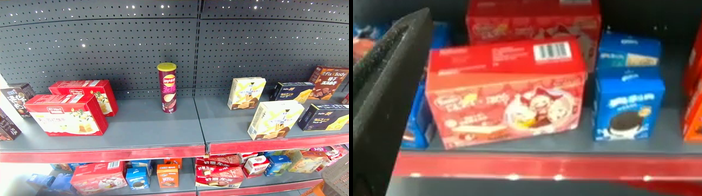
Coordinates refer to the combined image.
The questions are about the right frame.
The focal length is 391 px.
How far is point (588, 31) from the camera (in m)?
0.662
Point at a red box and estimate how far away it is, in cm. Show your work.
Position in the image: (508, 93)
Edge pixels: (427, 101), (586, 78)
Size in the image = √((586 - 427)² + (101 - 78)²) = 161 px
Physical size ≈ 22.8 cm
Depth = focal length × physical size / size in the image = 391 × 22.8 / 161 = 55.4 cm
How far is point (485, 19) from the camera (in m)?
0.644
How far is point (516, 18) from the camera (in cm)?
64.4
